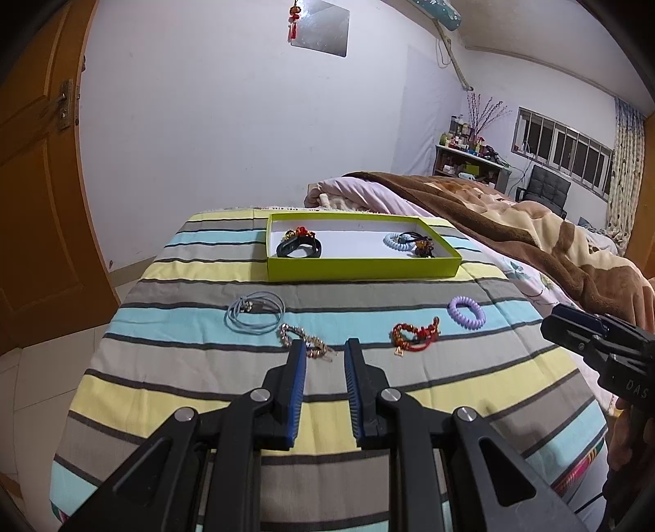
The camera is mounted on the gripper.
What depth would a depth sensor at the camera report for pixel x=253, y=172?
A. 0.6 m
B. 1.2 m
C. 2.6 m
Answer: B
What depth would a depth sensor at the camera report for pixel x=125, y=330?
A. 0.3 m
B. 0.4 m
C. 0.1 m
D. 0.2 m
Answer: D
What depth would a depth sensor at the camera report for pixel x=283, y=204?
A. 1.5 m
B. 2.5 m
Answer: A
What depth would a depth sensor at the camera report for pixel x=339, y=87?
A. 1.2 m
B. 0.6 m
C. 0.8 m
D. 0.4 m
Answer: A
What depth would a depth sensor at the camera report for pixel x=337, y=132?
A. 1.0 m
B. 1.4 m
Answer: B
What depth would a depth sensor at the camera report for pixel x=439, y=264?
A. 0.3 m
B. 0.7 m
Answer: A
